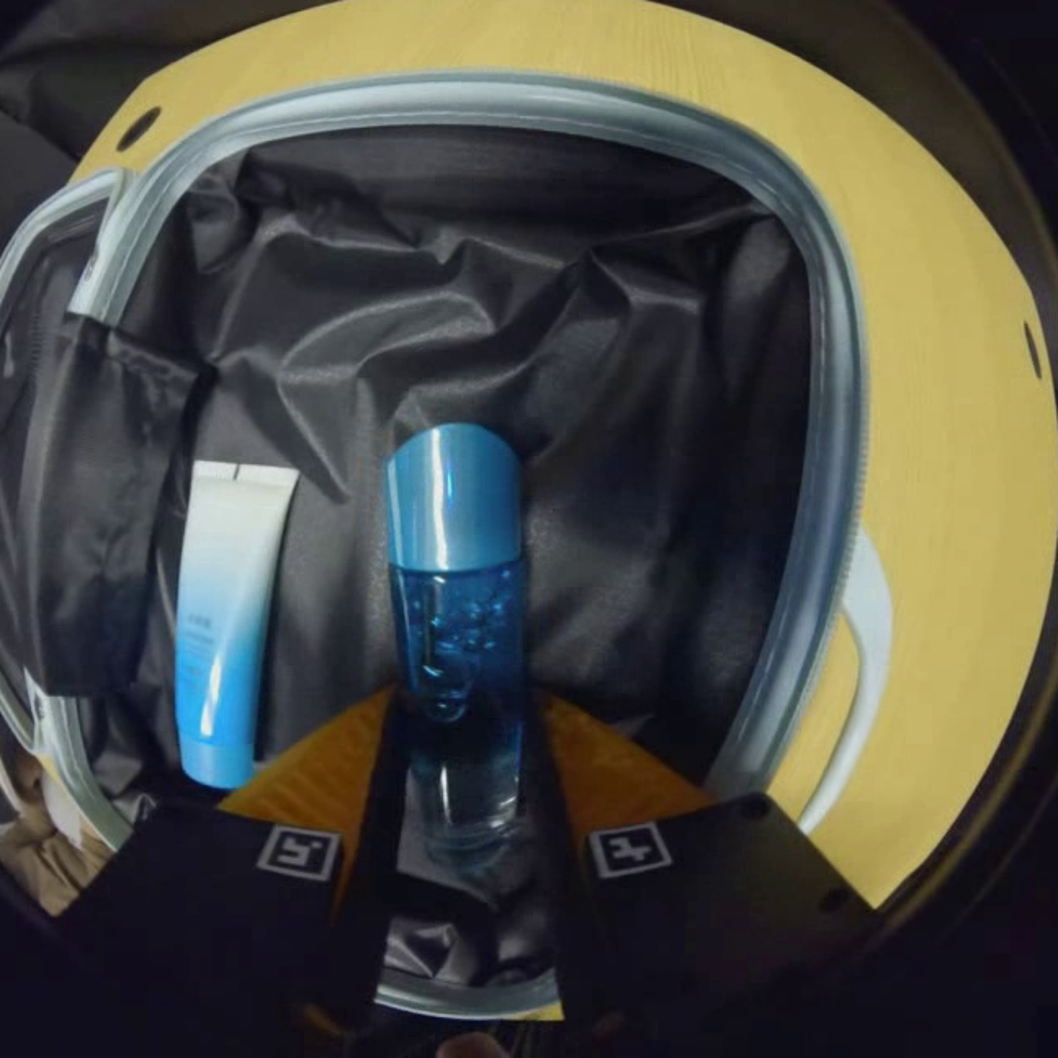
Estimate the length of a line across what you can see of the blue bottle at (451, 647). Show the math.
Real span ≈ 3.3 cm
Endpoints: (400, 650), (521, 644)
Span in pixels = sqrt((521 - 400)^2 + (650 - 644)^2) = 121 px
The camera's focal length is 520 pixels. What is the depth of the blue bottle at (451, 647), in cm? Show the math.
Distance from the camera = focal length * real span / span in pixels = 520 * 3.3 / 121 = 14.2 cm
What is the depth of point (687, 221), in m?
0.128
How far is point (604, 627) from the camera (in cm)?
14.8
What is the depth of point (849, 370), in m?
0.090
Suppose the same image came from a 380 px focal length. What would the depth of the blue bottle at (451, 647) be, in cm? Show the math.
Distance from the camera = focal length * real span / span in pixels = 380 * 3.3 / 121 = 10.4 cm
